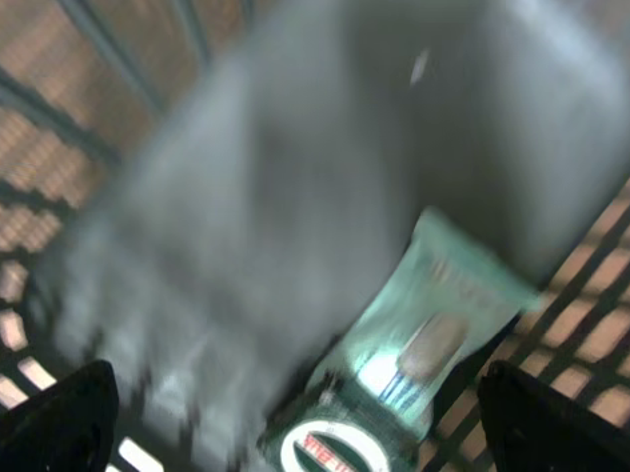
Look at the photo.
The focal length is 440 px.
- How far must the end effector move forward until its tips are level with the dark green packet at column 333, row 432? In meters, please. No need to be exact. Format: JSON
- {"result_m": 0.08}
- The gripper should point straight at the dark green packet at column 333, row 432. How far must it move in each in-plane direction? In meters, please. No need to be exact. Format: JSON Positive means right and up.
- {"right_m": 0.02, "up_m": -0.11}
